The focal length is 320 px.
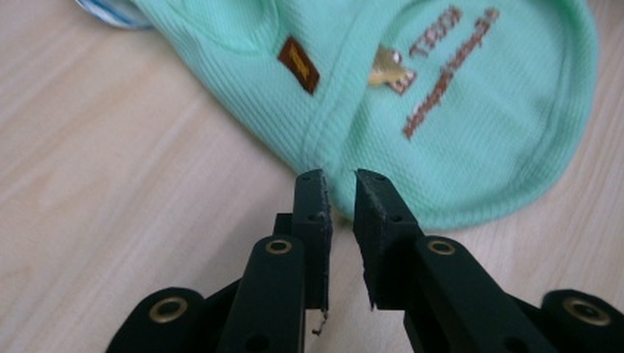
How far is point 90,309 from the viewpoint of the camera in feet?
0.387

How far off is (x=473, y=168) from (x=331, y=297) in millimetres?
79

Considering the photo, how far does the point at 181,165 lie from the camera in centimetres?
13.7

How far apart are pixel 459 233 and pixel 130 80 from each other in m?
0.159

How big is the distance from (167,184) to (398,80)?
11.2 cm

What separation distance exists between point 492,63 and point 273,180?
0.125 metres

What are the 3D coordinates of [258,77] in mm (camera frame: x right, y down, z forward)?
(-23, -42, 134)

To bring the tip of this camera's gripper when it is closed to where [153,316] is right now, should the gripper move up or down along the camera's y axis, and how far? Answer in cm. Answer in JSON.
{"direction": "down", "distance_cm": 1.7}

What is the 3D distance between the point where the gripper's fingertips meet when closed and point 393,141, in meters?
0.037

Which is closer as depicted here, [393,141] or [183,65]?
[393,141]

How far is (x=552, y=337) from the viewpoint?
0.054m

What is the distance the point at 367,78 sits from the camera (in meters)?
0.132

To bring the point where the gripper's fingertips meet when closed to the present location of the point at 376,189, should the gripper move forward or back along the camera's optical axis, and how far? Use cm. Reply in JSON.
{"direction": "back", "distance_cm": 2.2}

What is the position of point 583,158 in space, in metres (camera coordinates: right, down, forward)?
(0.128, -0.009, 0.150)

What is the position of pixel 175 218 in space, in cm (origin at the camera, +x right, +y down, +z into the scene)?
(-5.6, 1.7, 13.0)

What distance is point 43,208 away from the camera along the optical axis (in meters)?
0.128

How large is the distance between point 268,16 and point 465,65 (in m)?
0.099

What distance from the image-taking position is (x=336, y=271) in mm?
127

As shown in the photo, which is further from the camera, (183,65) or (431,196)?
(183,65)

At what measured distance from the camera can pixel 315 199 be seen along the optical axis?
85mm

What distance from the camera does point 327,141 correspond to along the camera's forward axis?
4.71 inches

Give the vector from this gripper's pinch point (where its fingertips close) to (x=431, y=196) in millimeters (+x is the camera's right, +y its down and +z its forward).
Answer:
(37, 0, 10)

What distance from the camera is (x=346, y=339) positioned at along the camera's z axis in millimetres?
120

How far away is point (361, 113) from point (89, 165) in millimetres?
117
